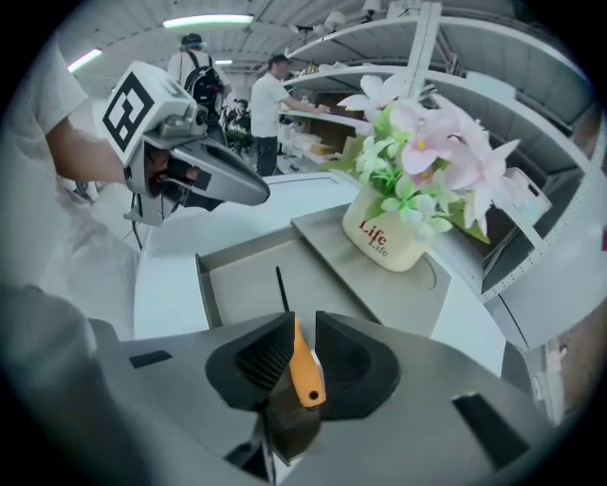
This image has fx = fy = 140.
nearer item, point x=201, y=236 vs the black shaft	black shaft
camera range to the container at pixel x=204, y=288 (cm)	14
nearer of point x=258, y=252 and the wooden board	not found
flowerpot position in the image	x=389, y=240
